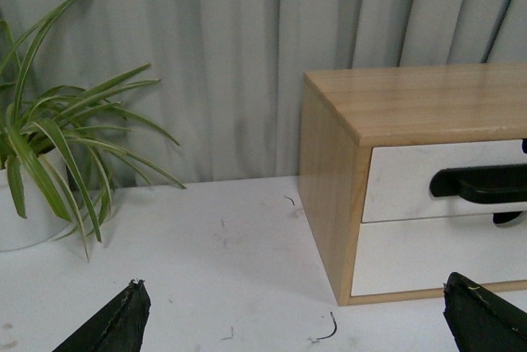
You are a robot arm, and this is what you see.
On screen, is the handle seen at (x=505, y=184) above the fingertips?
Yes
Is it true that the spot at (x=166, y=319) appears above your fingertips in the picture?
No
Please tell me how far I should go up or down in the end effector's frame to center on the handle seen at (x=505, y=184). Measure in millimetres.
Down: 84 millimetres
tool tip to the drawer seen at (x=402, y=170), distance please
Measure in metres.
0.272 metres
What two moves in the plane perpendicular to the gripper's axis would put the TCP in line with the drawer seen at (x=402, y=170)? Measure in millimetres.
Right: 128 millimetres and down: 76 millimetres
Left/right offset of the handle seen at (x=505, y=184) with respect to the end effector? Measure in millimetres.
Right: 219 millimetres
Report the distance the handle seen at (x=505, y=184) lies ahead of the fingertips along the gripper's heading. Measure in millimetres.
214 millimetres
